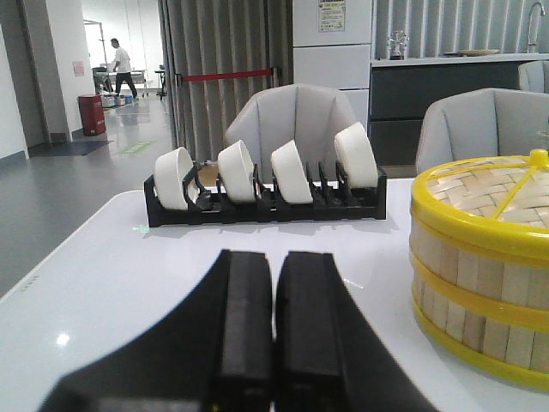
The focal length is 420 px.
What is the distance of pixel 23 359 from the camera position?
408mm

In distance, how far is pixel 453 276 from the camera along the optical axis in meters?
0.37

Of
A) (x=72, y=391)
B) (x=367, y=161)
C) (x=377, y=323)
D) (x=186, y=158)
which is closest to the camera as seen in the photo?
(x=72, y=391)

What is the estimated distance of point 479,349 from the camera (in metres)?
0.37

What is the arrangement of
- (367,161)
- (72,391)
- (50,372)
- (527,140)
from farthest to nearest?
(527,140) > (367,161) > (50,372) > (72,391)

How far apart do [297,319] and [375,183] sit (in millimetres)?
642

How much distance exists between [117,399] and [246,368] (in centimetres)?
2.5

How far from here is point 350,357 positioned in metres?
0.09

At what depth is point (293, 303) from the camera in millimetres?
103

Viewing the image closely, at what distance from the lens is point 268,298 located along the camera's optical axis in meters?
0.11

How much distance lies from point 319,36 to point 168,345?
327.1 centimetres

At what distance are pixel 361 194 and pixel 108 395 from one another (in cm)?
69.3

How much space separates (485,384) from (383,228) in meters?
0.34

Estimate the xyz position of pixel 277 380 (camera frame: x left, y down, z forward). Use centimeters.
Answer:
(0.0, 3.8, 8.4)

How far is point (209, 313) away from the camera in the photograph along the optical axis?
9.7cm

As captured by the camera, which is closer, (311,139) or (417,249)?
(417,249)

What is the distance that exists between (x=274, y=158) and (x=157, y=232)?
0.761ft

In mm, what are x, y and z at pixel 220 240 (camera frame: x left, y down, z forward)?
(85, 84, 659)

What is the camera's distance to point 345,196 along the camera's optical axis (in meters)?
0.75

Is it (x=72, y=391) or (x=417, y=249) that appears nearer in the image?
(x=72, y=391)

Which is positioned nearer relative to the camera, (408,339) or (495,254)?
(495,254)

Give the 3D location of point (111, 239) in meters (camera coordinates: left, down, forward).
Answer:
(0.263, 0.084, 0.681)

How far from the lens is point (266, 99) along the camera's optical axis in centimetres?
156.6
